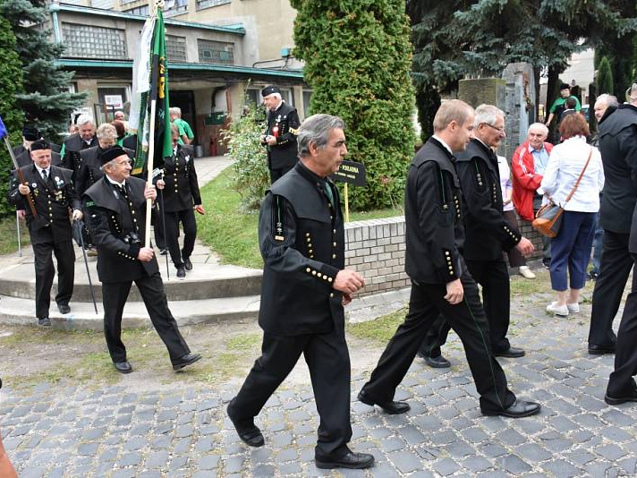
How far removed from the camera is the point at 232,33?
35.2 meters

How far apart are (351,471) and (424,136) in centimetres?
1634

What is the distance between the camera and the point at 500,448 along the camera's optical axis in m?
3.80

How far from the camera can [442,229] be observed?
12.6 feet

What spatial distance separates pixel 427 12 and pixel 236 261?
1088 centimetres

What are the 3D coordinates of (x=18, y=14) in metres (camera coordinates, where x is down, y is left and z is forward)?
(-4.18, 5.60, 10.96)

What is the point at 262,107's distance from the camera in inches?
495

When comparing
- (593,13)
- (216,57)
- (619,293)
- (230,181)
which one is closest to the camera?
(619,293)

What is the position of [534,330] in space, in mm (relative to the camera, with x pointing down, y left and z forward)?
(931, -2194, 5983)

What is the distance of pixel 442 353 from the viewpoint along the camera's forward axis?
18.2ft

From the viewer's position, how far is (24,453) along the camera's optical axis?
4.22m

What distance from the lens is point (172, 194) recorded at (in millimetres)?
8018

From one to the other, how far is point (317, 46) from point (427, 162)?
571 centimetres

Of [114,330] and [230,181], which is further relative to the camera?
[230,181]

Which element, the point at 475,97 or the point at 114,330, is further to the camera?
the point at 475,97

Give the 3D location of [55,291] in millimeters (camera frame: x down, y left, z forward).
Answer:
(696, 3491, 7814)

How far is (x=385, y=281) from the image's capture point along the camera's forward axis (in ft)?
23.4

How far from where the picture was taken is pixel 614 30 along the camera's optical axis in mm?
15617

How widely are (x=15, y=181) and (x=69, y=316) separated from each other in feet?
5.79

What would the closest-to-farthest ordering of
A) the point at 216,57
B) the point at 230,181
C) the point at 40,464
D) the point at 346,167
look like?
1. the point at 40,464
2. the point at 346,167
3. the point at 230,181
4. the point at 216,57

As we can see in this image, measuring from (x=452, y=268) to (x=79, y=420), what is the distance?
3164 mm

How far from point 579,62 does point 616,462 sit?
39195 mm

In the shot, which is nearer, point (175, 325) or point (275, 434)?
point (275, 434)
